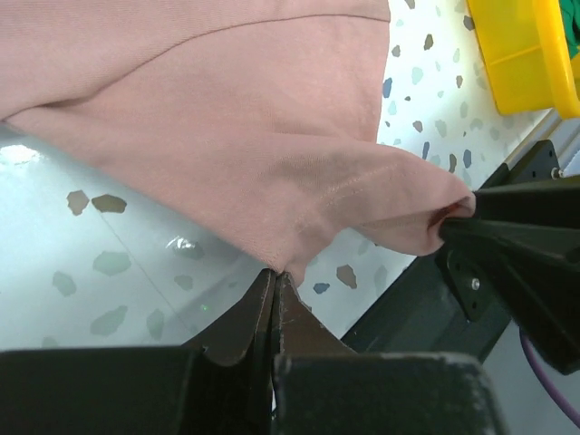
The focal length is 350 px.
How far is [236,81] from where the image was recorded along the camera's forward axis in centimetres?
18.0

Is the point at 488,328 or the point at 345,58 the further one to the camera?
the point at 488,328

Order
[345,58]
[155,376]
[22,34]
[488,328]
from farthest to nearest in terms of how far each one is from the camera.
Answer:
1. [488,328]
2. [345,58]
3. [22,34]
4. [155,376]

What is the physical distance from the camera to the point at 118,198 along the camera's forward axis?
0.527 feet

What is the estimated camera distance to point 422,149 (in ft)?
0.879

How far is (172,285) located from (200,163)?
0.063 meters

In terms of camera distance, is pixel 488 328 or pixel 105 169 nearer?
pixel 105 169

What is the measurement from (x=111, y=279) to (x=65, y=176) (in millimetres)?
49

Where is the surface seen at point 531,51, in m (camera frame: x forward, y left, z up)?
(0.266, -0.180, 0.129)

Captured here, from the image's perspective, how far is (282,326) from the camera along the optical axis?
8.7cm

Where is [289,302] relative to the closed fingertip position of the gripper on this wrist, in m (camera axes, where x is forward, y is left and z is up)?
(-0.043, -0.006, 0.000)

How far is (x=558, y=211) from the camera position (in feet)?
0.502

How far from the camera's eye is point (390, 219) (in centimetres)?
17.8

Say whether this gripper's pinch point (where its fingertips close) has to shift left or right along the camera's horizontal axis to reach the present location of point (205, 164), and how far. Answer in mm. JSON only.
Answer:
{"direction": "left", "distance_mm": 31}

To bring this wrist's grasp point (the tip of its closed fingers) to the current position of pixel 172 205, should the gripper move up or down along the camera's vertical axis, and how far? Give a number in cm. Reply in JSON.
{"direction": "up", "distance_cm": 3.1}

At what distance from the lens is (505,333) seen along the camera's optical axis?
32.2 cm

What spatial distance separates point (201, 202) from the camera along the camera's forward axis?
15.1cm

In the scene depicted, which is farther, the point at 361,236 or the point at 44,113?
the point at 361,236

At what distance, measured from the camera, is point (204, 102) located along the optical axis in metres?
0.171

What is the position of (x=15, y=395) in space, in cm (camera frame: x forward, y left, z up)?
(3.1, 2.4, -1.5)

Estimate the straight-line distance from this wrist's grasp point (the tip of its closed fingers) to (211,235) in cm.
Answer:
5.3

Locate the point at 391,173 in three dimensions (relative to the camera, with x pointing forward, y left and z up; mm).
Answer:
(166, -45, 22)

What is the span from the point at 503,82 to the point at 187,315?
0.310 metres

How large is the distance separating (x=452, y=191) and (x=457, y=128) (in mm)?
141

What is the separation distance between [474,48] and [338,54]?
159 millimetres

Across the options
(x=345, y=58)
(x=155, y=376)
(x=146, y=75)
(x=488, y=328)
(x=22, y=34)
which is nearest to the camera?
(x=155, y=376)

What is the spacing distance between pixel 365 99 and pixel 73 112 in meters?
0.162
